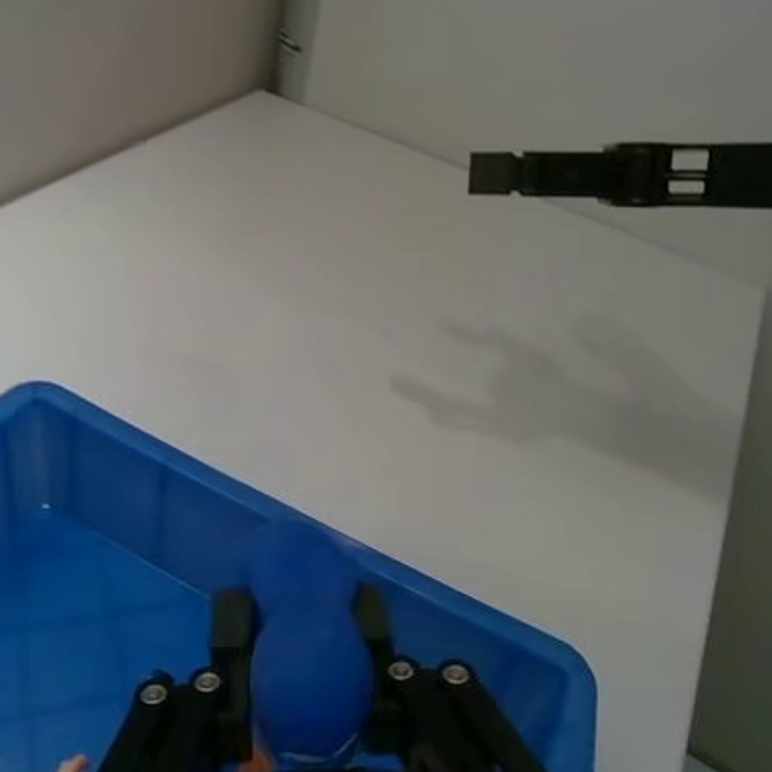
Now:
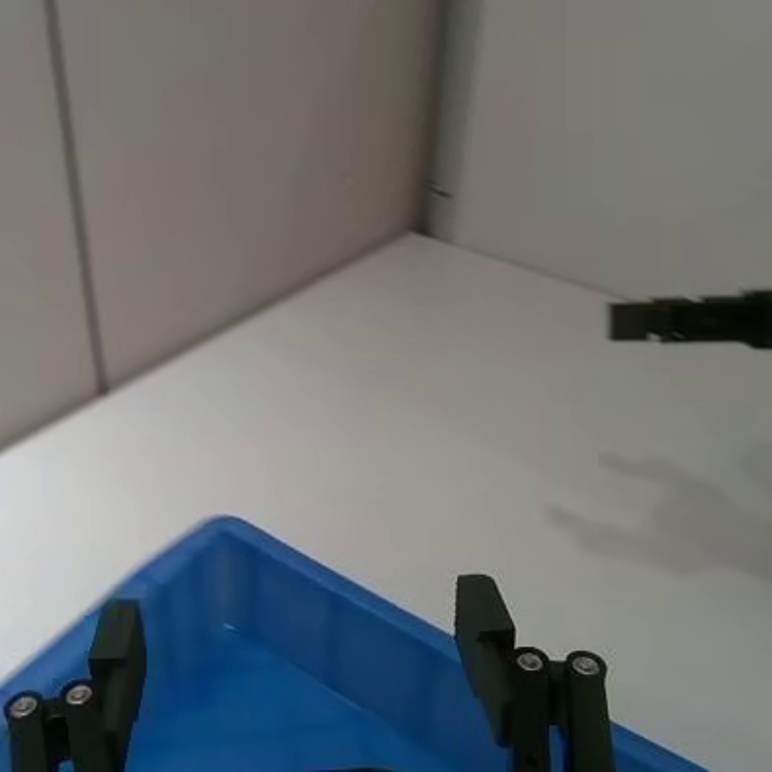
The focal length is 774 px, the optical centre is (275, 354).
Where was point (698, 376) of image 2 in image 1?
[537, 251]
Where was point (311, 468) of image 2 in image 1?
[143, 334]
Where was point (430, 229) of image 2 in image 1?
[281, 87]
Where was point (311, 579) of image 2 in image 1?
[137, 449]
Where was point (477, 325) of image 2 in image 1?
[325, 191]
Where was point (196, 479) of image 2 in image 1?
[10, 345]
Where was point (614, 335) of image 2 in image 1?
[471, 189]
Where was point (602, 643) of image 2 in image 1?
[439, 510]
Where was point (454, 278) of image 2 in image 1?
[302, 142]
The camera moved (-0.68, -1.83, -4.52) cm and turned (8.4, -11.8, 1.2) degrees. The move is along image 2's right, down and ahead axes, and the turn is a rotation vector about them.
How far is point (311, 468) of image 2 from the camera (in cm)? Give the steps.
Same point in image 1: (143, 334)
Lens distortion: small
Without the rotation = (143, 334) rotated by (-8.4, 11.8, -1.2) degrees = (304, 449)
Parallax in y = 449 − 468 = -19 px
Pixels from centre = 449 − 354 = 95 px
Depth = (focal length × move down − pixels from centre × move ahead) / parallax = (774 × (-1.83) − 95 × (-4.52)) / (-19) = (-1416.42 − (-429.4)) / (-19) = -987.02 / (-19) = 51.9 cm
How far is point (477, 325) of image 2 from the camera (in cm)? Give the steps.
Same point in image 1: (325, 191)
Lens distortion: small
Without the rotation = (325, 191) rotated by (-8.4, 11.8, -1.2) degrees = (485, 301)
Parallax in y = 301 − 325 = -24 px
Pixels from centre = 301 − 354 = -53 px
Depth = (focal length × move down − pixels from centre × move ahead) / parallax = (774 × (-1.83) − (-53) × (-4.52)) / (-24) = (-1416.42 − 239.56) / (-24) = -1655.98 / (-24) = 69.0 cm
